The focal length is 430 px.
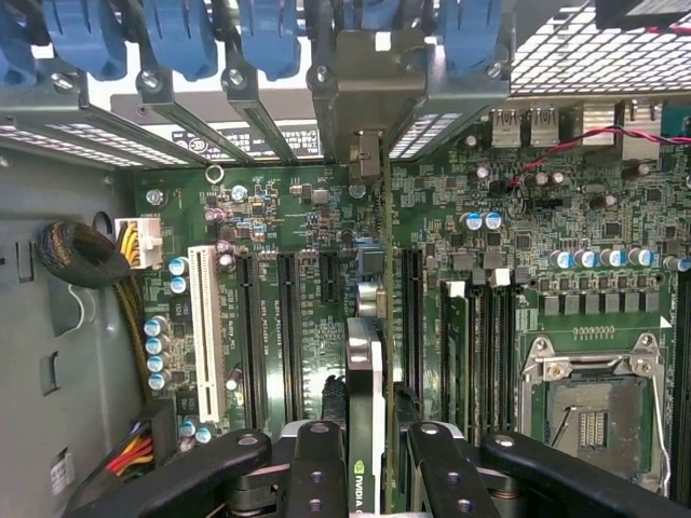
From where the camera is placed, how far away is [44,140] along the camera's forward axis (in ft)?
0.434

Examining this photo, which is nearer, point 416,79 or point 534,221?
point 416,79

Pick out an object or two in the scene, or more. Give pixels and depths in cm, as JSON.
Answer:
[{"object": "gpu", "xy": [366, 422], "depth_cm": 12.9}, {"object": "bare CPU socket", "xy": [595, 406], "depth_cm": 22.1}, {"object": "blue slot clips", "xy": [178, 33], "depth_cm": 8.6}]

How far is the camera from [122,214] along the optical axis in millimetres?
205

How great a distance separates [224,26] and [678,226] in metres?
0.234

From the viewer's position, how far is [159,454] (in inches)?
7.81

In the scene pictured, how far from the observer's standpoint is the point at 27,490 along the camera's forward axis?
0.470 feet

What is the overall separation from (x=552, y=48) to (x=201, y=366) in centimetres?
19.1

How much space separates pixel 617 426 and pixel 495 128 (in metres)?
0.169

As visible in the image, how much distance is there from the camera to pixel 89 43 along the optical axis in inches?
3.41

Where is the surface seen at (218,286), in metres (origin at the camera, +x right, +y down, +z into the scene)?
(-0.063, 0.011, 0.212)

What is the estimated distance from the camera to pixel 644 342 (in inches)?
8.64

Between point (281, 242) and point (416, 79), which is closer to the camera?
point (416, 79)

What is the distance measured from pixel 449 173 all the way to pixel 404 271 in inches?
2.11

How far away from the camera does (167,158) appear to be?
179 mm

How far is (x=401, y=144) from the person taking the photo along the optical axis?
0.530 feet

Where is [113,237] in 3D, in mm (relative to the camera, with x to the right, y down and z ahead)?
(-106, -12, 194)

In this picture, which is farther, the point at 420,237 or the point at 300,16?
the point at 420,237
